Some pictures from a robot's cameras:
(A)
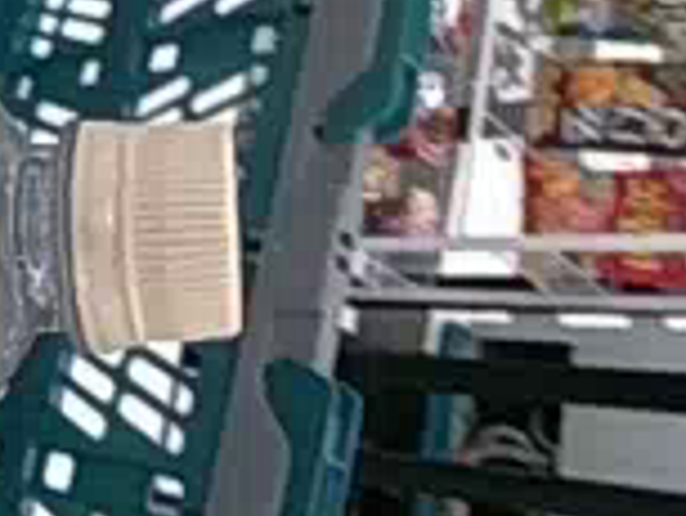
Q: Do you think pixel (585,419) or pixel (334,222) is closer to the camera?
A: pixel (334,222)
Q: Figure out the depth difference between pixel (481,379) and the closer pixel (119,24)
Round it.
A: around 0.91m
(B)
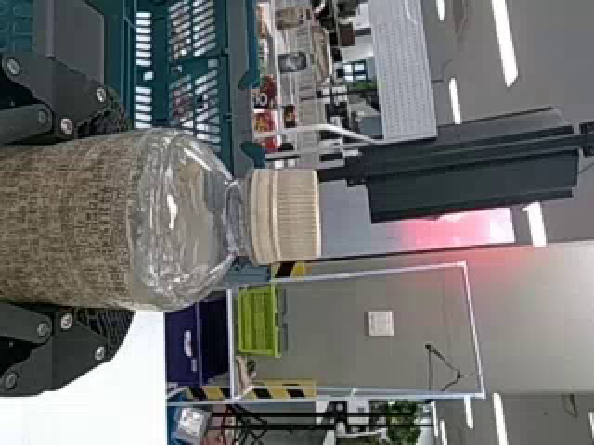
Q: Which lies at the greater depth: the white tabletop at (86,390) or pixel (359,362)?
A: pixel (359,362)
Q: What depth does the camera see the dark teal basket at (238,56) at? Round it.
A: around 0.54m
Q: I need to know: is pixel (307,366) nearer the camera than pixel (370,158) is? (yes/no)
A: no
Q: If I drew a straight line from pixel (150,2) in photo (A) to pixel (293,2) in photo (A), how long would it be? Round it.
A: around 0.08m
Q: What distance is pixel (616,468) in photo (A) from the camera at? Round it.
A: around 2.05m
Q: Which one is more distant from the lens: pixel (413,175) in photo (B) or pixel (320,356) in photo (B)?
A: pixel (320,356) in photo (B)
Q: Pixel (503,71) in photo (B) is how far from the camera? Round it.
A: around 4.18m
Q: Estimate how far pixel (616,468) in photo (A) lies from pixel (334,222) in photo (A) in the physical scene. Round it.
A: around 1.86m
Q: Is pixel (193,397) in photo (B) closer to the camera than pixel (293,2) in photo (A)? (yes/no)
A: no
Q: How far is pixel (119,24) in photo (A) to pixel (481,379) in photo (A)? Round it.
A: around 0.98m
